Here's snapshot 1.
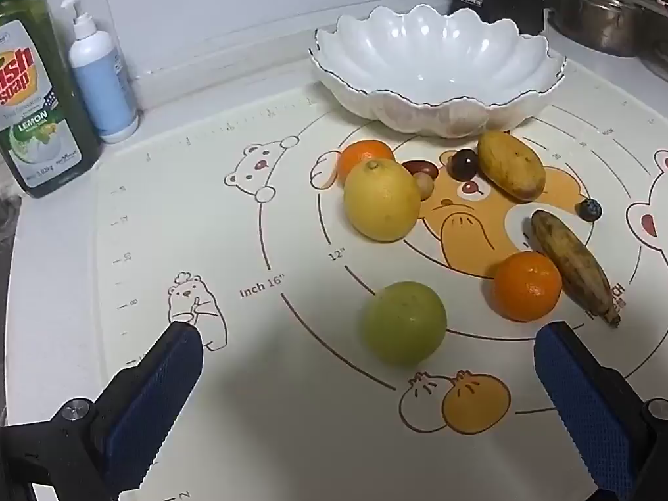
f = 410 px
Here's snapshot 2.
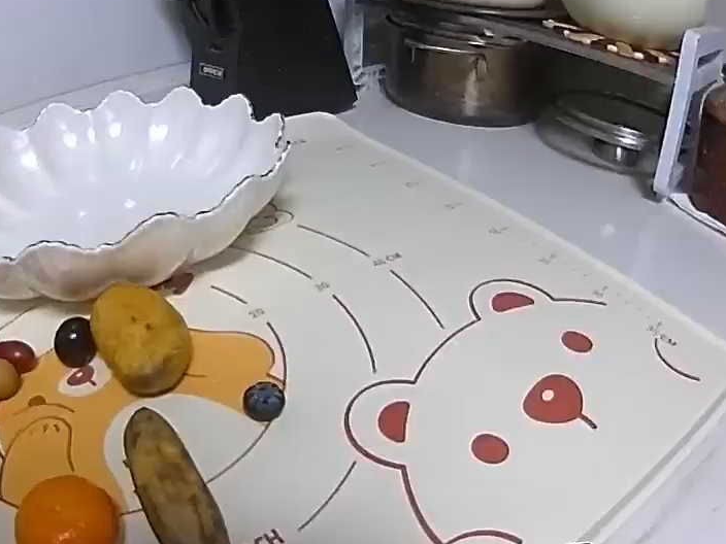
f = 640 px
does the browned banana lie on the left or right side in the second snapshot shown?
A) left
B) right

A

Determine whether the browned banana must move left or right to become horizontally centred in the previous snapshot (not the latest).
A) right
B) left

B

